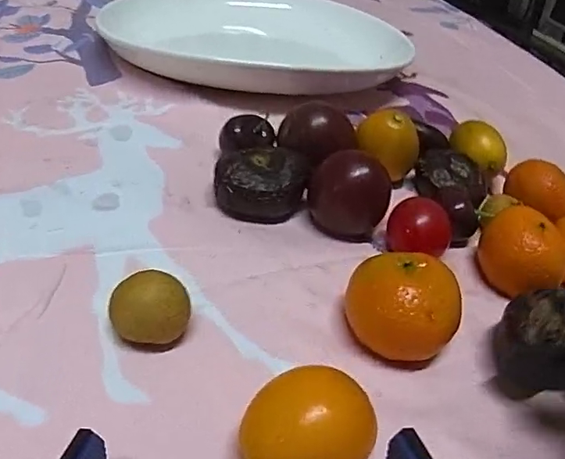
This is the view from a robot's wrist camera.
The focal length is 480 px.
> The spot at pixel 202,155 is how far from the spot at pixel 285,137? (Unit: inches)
Around 1.9 in
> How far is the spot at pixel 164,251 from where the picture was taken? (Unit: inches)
Around 7.7 in
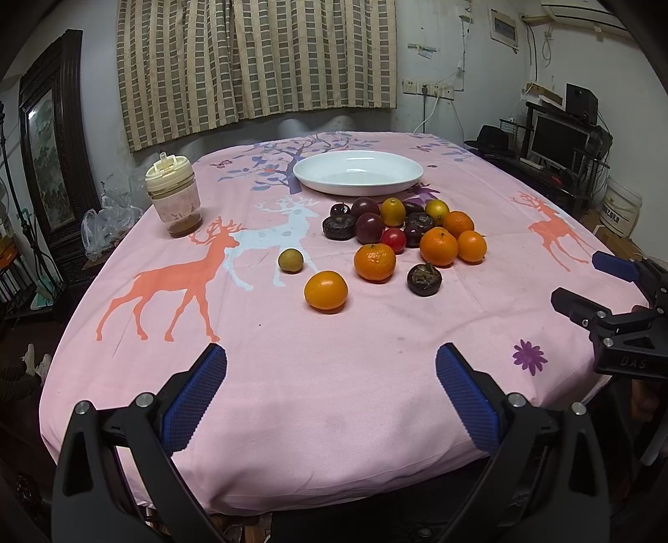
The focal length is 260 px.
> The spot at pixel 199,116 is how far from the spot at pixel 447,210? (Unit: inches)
Around 45.3 in
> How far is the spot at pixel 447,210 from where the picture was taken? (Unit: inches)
Around 13.2 in
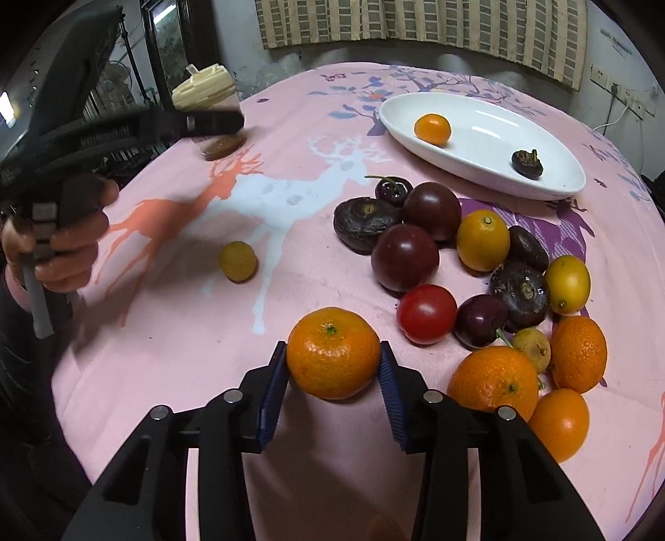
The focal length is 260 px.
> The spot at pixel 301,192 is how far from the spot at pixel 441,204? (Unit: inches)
Around 4.7 in
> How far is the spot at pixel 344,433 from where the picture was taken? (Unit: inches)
Around 4.2 in
